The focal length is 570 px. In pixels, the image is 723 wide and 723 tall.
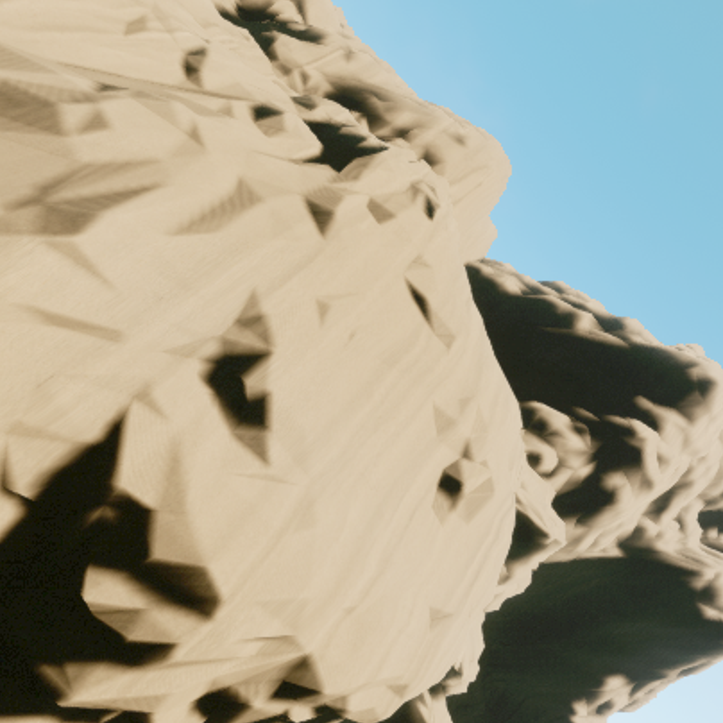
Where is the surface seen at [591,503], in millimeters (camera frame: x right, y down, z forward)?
(11252, 6928, 26560)

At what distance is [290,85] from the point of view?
21.0 metres

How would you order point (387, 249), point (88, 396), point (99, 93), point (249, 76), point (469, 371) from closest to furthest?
point (88, 396) < point (99, 93) < point (387, 249) < point (469, 371) < point (249, 76)

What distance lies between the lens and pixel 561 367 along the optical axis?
2874 cm

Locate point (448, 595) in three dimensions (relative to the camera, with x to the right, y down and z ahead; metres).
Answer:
(2.01, 5.29, 12.70)

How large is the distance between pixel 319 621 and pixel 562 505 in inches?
770

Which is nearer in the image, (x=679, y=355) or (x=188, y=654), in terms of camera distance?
(x=188, y=654)

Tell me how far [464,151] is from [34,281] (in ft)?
59.2

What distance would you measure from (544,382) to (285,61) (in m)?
18.3

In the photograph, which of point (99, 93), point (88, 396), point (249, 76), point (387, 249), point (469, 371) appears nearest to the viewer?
point (88, 396)

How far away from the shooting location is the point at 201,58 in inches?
544

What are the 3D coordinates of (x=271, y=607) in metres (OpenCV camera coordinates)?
(-1.40, 3.96, 9.36)

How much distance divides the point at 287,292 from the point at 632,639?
1373 inches

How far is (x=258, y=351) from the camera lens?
32.0 feet

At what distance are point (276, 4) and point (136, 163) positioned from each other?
23749 millimetres

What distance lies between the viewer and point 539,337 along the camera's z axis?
2960 centimetres

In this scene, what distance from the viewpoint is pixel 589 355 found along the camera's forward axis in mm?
28723

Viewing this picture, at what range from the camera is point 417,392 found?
12.2m

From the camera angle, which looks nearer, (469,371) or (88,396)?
(88,396)

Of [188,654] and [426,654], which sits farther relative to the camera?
[426,654]

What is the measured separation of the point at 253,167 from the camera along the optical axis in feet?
36.2

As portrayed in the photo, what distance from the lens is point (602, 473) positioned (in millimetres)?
26439

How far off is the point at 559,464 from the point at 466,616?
13.8 meters
